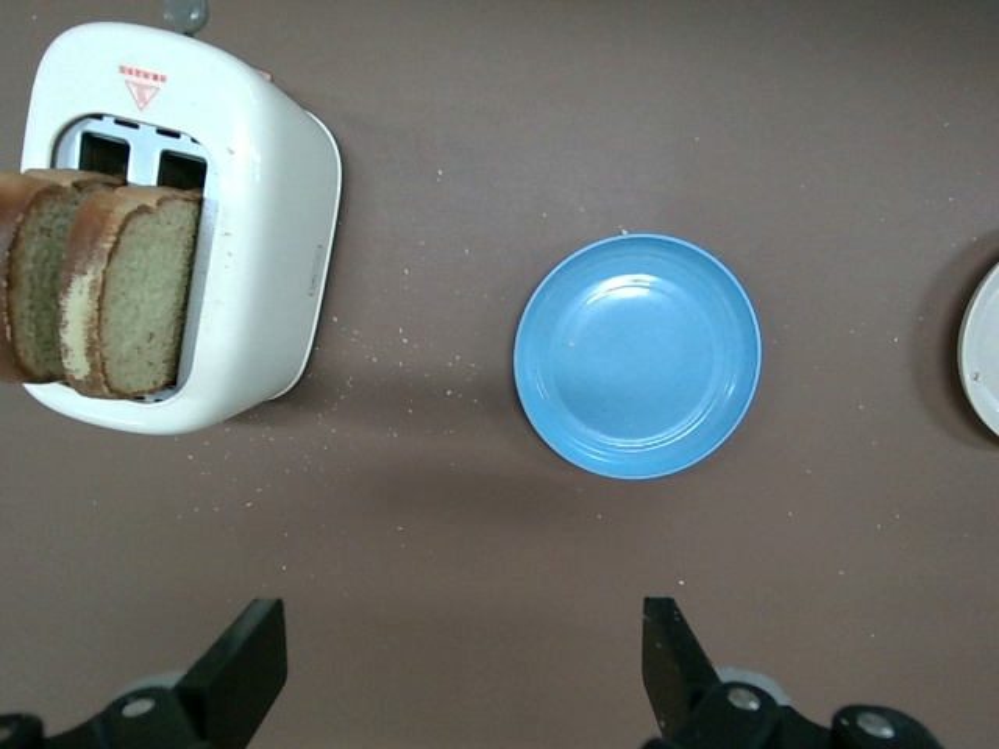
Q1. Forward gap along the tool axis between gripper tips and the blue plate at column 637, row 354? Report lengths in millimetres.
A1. 342

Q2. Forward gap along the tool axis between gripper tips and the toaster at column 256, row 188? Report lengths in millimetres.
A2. 177

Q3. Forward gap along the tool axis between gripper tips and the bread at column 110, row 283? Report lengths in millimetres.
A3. 111

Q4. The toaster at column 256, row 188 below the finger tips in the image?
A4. no

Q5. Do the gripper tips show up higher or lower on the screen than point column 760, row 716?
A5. higher

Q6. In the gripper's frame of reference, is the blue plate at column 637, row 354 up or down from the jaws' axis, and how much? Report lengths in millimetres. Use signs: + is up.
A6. 54

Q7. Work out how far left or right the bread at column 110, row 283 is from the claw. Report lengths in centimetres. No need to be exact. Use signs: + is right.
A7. -17

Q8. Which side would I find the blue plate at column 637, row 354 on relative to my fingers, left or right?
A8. right

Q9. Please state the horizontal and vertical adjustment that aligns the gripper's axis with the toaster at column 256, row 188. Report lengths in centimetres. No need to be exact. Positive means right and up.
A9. -12, 15

